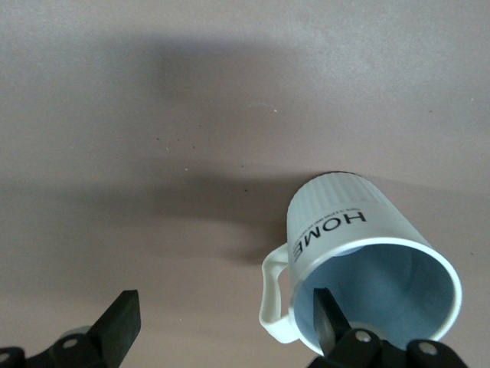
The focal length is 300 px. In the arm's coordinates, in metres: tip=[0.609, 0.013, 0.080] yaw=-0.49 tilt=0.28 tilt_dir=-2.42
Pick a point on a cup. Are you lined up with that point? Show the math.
Cup: at (353, 245)
Going straight down, the gripper lands at: (242, 221)
Gap right in the picture: about 0.061 m
Gap up in the picture: about 0.039 m (measured parallel to the ground, though from here the point appears below the landing spot)
Picture right, in the arm's axes = (cos(yaw), sin(yaw)) = (cos(-0.49), sin(-0.49)) = (0.882, -0.471)
Picture up, in the arm's axes = (-sin(yaw), cos(yaw)) = (0.471, 0.882)
Move = gap right * picture right + gap up * picture up = 0.061 * (0.882, -0.471) + 0.039 * (0.471, 0.882) = (0.072, 0.006) m
Goal = tip + move = (0.609, 0.013) + (0.072, 0.006) = (0.681, 0.019) m
Length of the move = sqrt(0.072^2 + 0.006^2) = 0.072 m
Lined up (within 0.02 m)? 0.072 >= 0.02, so no
